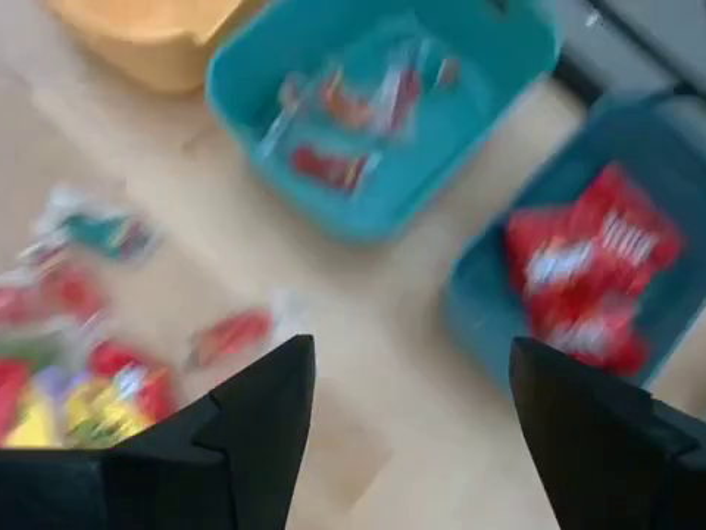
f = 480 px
Hey, if someone wanted to slide the darker teal bin located at (630, 134) so it lines up with the gripper, would they push it right or left in the photo?
Answer: left
Is it at most 60 cm in a straight line from the gripper's fingertips to the smooth teal plastic bin located at (496, 34)?
Answer: yep
In the frame, which way do you look from the darker teal bin located at (630, 134) to find the smooth teal plastic bin located at (496, 34): down or up?
Answer: up
